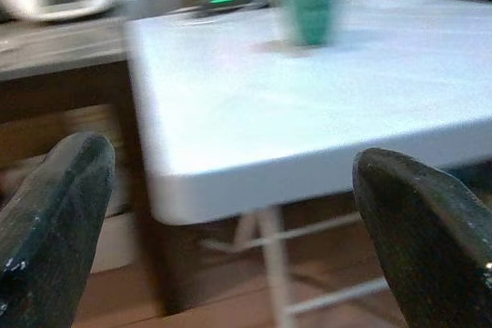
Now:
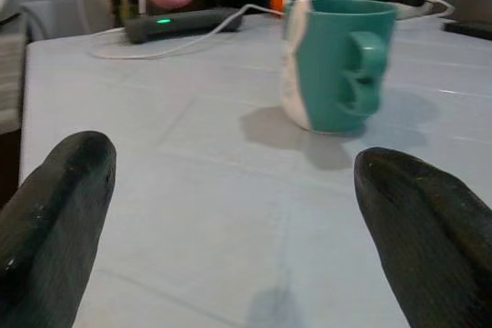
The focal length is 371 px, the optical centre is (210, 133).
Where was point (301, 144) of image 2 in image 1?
[287, 53]
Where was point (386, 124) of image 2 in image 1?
[344, 44]
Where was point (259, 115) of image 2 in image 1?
[269, 44]
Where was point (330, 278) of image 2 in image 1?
[275, 85]
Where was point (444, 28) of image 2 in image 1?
out of view
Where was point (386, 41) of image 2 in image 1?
out of view
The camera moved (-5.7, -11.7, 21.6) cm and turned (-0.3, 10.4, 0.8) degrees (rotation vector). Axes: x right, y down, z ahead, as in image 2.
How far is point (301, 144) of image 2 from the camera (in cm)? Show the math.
Same point in image 1: (287, 53)
Lens distortion: small
With the camera's turn undone = (287, 53) rotated by (0.3, -10.4, -0.8) degrees = (218, 52)
Disparity in y = 52 - 144 = -92 px
Pixels from centre = 52 - 133 = -81 px
Depth = (focal length * move down - pixels from centre * move ahead) / disparity = (371 * (-11.7) - (-81) * 21.6) / (-92) = (-4340.7 - (-1749.6)) / (-92) = -2591.1 / (-92) = 28.2 cm
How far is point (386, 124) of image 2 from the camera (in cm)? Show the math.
Same point in image 1: (344, 44)
Lens distortion: small
With the camera's turn undone = (344, 44) rotated by (0.3, -10.4, -0.8) degrees = (271, 45)
Disparity in x = 271 - 386 = -115 px
Pixels from centre = 271 - 210 = 61 px
Depth = (focal length * move right - pixels from centre * move ahead) / disparity = (371 * (-5.7) - 61 * 21.6) / (-115) = (-2114.7 - 1317.6) / (-115) = -3432.3 / (-115) = 29.8 cm
